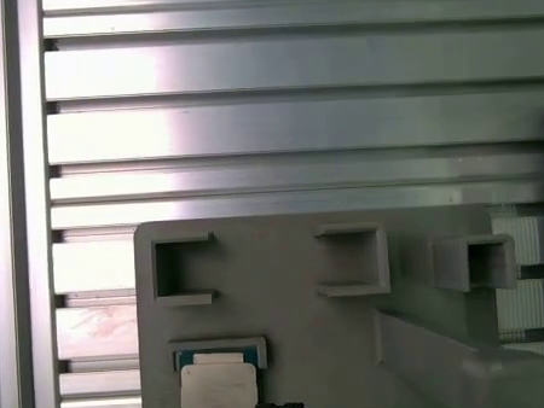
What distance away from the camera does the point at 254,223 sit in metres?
0.289

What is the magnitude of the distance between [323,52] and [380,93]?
44 mm

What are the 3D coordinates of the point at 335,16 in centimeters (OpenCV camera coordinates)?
(4.0, -11.8, 31.1)

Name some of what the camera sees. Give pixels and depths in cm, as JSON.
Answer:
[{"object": "cpu", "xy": [219, 397], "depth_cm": 26.2}]

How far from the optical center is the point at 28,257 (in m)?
0.283

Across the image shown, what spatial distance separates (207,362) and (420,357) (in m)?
0.115

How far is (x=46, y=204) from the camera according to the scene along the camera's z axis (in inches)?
11.32

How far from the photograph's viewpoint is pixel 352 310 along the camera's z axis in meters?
0.287

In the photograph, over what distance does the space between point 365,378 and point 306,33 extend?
0.216 metres

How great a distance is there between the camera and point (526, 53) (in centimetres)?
31.8

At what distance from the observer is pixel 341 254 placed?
0.289 metres

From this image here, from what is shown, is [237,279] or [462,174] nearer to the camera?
[237,279]

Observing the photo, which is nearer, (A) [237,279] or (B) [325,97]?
(A) [237,279]

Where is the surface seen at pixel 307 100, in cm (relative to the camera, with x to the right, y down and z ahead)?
(2.2, -6.4, 30.5)

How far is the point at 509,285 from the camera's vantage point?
0.843 ft

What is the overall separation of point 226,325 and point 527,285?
0.190 m

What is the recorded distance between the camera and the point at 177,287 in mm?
281
